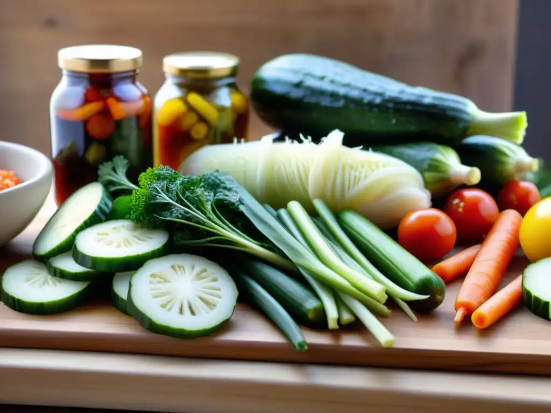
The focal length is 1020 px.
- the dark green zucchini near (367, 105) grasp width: 2.5 in
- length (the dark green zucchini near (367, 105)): 9.8 in
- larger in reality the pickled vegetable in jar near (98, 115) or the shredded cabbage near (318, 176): the shredded cabbage
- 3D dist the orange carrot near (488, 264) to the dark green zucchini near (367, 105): 8.5 in
